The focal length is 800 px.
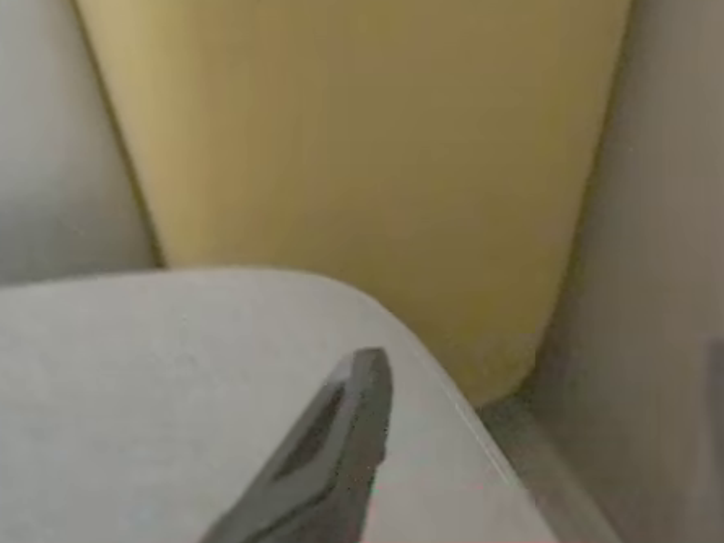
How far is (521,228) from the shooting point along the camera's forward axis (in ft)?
1.892

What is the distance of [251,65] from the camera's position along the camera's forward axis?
1.555 feet

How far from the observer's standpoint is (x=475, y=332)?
2.090 feet

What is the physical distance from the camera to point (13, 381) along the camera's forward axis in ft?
1.199

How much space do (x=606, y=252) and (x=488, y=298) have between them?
0.319 ft

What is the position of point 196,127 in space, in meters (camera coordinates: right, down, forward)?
(-0.097, -0.086, 0.521)

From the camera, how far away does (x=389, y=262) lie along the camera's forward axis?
0.552 metres

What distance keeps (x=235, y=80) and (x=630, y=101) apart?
26.0 centimetres

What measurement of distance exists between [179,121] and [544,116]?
0.227m

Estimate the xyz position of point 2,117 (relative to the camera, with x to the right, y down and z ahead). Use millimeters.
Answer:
(-237, -103, 606)

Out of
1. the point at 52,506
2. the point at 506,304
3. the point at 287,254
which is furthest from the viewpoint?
the point at 506,304

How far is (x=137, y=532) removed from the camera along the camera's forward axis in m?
0.297

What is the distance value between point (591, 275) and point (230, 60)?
12.35 inches

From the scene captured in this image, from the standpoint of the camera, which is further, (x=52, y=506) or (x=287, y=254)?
(x=287, y=254)

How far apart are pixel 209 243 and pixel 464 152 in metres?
0.177

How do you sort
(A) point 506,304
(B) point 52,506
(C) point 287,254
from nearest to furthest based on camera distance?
1. (B) point 52,506
2. (C) point 287,254
3. (A) point 506,304

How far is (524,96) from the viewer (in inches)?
20.21

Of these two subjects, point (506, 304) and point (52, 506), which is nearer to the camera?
point (52, 506)

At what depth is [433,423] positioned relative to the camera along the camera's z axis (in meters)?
0.364

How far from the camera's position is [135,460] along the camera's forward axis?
327 mm

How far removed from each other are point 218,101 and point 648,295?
1.031ft

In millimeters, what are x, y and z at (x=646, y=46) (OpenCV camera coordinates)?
(188, -151, 516)
